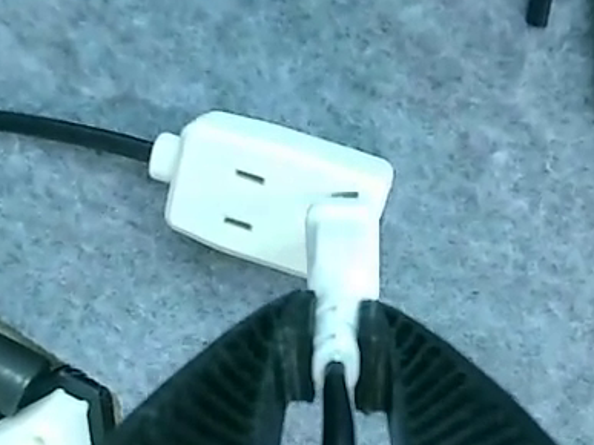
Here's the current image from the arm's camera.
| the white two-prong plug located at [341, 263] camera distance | 13.2 cm |
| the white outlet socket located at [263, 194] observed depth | 16.0 cm |
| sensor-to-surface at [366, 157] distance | 16.1 cm |
